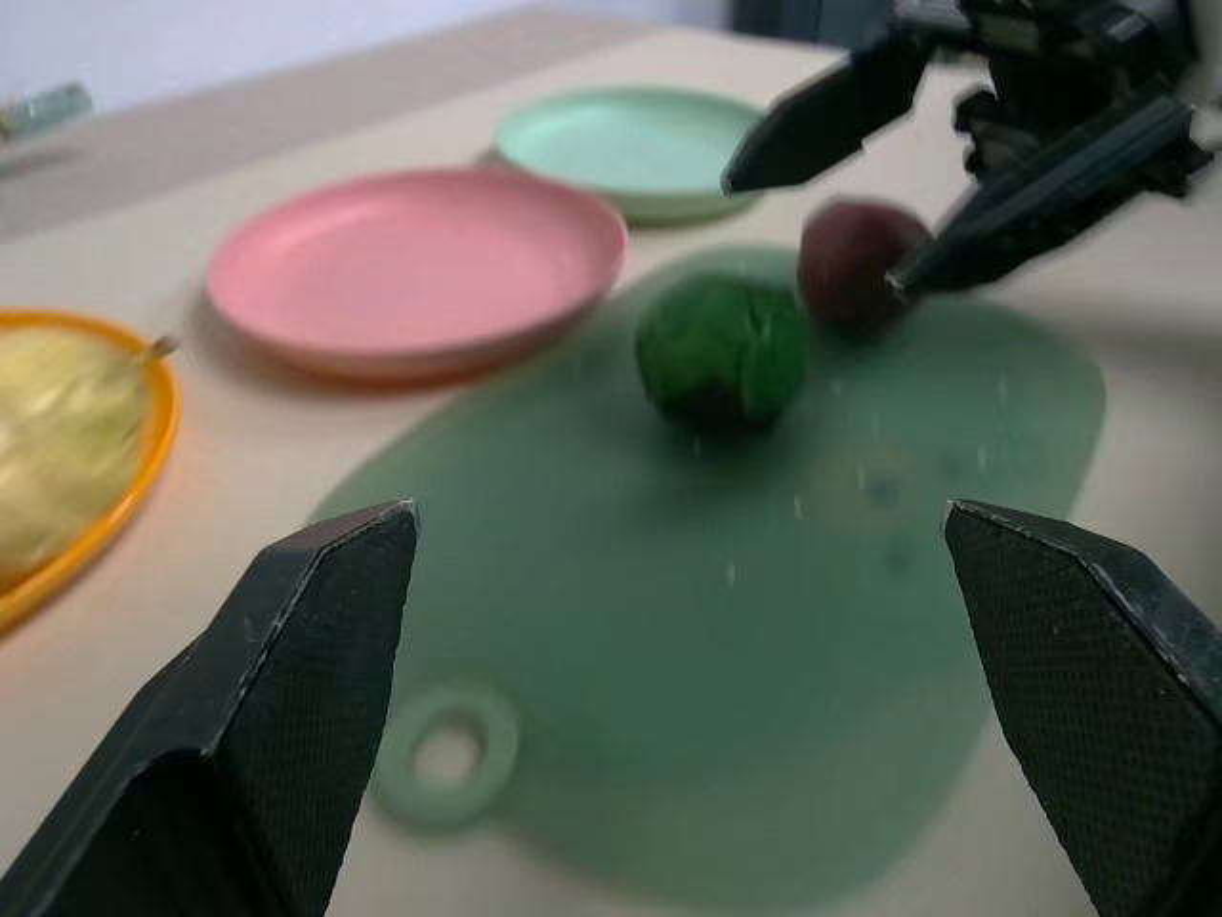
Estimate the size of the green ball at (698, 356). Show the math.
Physical size ≈ 5.8 cm
Opposite edges: (636, 356), (806, 356)
Size in the image = 806 - 636 = 170 px
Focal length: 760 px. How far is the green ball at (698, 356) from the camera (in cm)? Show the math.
Depth = focal length × physical size / size in the image = 760 × 5.8 / 170 = 25.9 cm
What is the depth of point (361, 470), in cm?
27.1
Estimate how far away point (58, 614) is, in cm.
22.7
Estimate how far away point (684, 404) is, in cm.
25.8
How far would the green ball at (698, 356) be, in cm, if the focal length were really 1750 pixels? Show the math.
Depth = focal length × physical size / size in the image = 1750 × 5.8 / 170 = 59.7 cm
